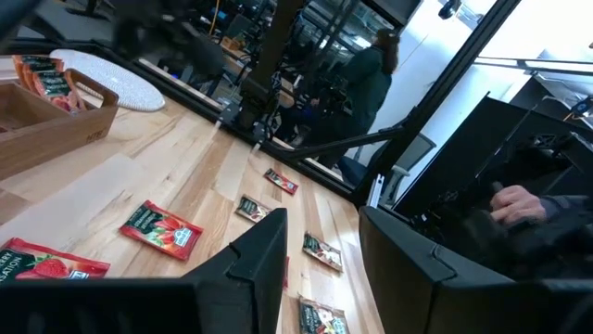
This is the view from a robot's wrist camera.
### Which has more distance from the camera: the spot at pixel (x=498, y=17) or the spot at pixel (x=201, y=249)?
spot at pixel (x=498, y=17)

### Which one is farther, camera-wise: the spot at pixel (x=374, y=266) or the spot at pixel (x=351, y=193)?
spot at pixel (x=351, y=193)

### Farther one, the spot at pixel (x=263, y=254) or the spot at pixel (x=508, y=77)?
spot at pixel (x=508, y=77)

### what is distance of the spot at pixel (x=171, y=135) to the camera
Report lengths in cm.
54.3

